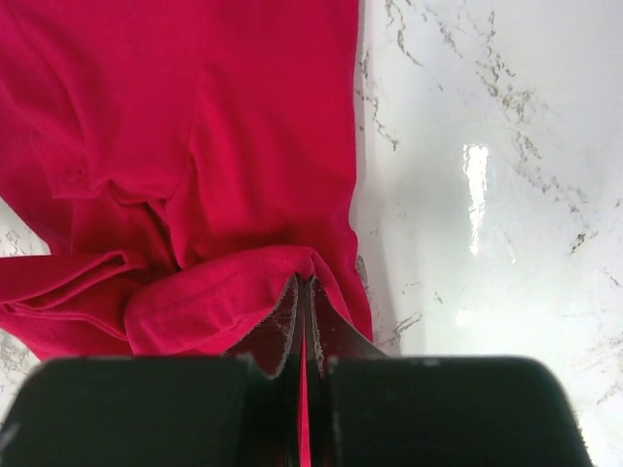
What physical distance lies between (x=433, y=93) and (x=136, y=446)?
0.153 meters

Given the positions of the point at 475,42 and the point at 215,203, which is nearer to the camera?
the point at 475,42

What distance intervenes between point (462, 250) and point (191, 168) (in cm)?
13.0

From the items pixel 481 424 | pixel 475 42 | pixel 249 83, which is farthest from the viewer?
pixel 249 83

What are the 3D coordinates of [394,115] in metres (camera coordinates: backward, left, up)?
(-0.157, -0.035, 0.049)

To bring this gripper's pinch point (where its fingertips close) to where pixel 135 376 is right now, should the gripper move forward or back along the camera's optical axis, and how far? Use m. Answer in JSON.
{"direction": "back", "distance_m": 0.116}

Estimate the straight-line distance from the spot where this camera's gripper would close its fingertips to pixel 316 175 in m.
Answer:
0.051

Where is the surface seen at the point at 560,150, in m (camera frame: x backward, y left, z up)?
(-0.145, -0.097, 0.032)

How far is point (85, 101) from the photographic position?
17.6cm

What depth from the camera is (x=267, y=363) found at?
72 mm

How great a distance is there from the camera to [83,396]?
3.2cm

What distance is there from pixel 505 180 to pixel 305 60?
0.311 ft

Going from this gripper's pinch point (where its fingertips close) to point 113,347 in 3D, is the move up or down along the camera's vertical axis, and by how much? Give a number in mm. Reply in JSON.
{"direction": "down", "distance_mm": 39}

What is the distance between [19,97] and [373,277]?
0.192m

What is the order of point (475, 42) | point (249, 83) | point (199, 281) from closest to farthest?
point (475, 42)
point (249, 83)
point (199, 281)

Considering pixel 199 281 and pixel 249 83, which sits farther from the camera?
pixel 199 281

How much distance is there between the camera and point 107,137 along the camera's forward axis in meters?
0.176

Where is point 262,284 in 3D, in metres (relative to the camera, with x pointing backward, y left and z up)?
(-0.168, 0.021, -0.022)

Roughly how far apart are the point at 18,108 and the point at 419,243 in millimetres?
203

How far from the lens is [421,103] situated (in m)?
0.152

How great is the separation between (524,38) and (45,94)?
0.689 ft

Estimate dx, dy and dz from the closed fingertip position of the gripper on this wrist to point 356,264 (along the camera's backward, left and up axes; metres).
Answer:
(-0.040, -0.025, 0.006)

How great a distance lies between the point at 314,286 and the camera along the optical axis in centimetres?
13.3

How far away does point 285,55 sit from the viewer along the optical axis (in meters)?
0.153

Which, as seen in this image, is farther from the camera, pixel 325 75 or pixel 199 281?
pixel 199 281

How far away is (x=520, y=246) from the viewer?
6.45 inches

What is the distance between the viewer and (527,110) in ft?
0.469
